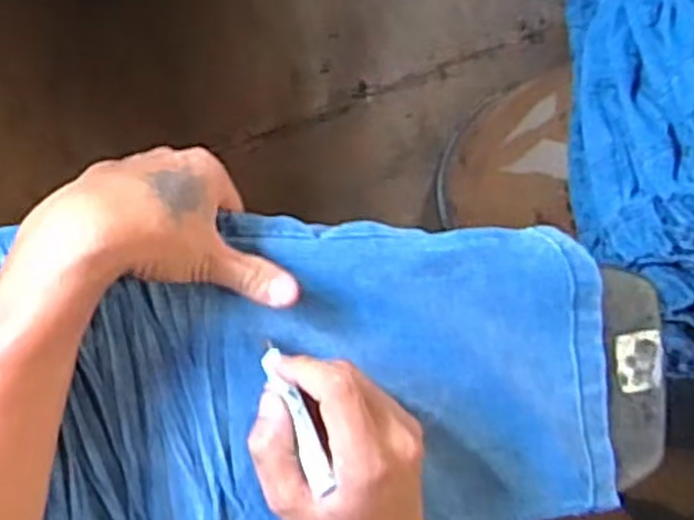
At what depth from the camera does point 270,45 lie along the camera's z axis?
4.383 ft

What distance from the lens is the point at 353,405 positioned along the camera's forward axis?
39.1 centimetres

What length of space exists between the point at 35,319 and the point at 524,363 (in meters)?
0.303

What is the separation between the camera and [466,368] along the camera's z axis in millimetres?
495

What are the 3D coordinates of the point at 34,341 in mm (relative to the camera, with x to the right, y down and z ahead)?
(-151, 39, 352)

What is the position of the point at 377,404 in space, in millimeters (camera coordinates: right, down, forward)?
(15, 77, 409)

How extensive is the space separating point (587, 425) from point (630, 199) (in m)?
0.329

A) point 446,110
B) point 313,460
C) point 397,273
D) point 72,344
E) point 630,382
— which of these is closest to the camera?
point 72,344

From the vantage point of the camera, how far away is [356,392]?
1.287ft

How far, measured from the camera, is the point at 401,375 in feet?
1.576

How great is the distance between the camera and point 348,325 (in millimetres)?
473

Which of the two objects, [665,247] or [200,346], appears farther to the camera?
[665,247]

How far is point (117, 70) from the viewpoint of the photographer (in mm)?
1285

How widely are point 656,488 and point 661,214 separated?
0.615m

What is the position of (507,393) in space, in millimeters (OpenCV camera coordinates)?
(98, 85, 499)

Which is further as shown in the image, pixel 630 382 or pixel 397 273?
pixel 630 382

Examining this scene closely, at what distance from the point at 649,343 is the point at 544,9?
1131 millimetres

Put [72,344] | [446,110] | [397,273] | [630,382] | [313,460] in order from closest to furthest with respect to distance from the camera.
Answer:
[72,344] → [313,460] → [397,273] → [630,382] → [446,110]

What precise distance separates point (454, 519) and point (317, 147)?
3.171 feet

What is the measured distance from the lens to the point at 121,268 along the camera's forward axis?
14.93 inches

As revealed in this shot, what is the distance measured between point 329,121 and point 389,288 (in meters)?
0.947

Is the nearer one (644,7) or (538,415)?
(538,415)

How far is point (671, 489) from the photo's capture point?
120.2 centimetres
